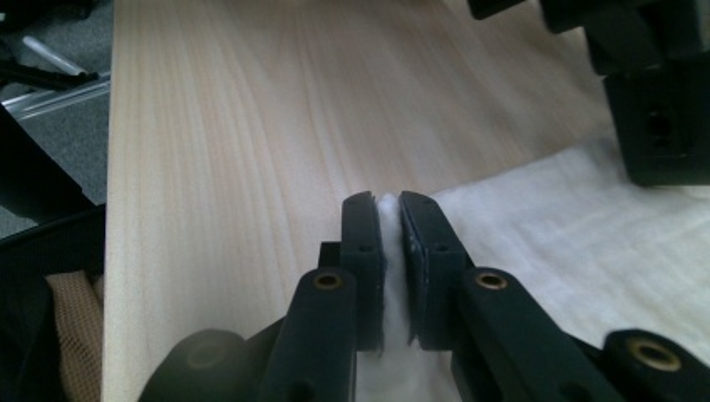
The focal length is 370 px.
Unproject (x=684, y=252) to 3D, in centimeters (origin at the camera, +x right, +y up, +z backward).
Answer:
(9.6, -1.5, -10.5)

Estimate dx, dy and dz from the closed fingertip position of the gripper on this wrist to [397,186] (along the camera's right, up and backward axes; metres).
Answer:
(0.006, 0.011, -0.012)

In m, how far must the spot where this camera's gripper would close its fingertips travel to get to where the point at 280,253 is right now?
0.035

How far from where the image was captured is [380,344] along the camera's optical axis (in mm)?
78

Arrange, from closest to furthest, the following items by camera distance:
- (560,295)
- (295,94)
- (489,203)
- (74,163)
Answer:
(560,295)
(489,203)
(295,94)
(74,163)

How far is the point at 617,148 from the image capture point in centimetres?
12.0

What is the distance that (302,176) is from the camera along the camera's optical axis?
0.130 metres

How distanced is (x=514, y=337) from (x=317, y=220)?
0.078m

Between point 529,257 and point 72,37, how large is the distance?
1.647m

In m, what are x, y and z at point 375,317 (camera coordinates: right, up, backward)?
(0.004, -0.024, -0.076)

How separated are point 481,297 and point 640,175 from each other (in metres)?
0.080

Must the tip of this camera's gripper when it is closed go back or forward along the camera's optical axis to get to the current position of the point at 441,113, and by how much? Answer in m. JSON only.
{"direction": "forward", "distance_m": 0.024}

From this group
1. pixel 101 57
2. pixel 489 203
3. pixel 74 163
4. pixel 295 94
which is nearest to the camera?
pixel 489 203

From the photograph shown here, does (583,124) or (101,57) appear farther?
(101,57)

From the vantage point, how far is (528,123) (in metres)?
0.131

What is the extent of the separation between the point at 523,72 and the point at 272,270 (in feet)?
0.393

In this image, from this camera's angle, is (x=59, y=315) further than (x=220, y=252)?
Yes

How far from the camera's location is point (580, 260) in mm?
106

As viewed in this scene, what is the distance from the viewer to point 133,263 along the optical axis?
121 mm

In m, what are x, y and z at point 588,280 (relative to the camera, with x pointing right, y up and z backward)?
(0.067, -0.023, -0.104)

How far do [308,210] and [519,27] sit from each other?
0.118 meters

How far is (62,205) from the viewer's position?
0.336m

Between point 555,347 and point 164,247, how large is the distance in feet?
0.386

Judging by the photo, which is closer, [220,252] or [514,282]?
[514,282]

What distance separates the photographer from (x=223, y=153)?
13.9 cm

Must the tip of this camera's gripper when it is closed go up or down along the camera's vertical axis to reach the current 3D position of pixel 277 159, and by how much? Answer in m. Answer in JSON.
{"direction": "up", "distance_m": 0.022}

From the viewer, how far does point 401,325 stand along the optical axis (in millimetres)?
83
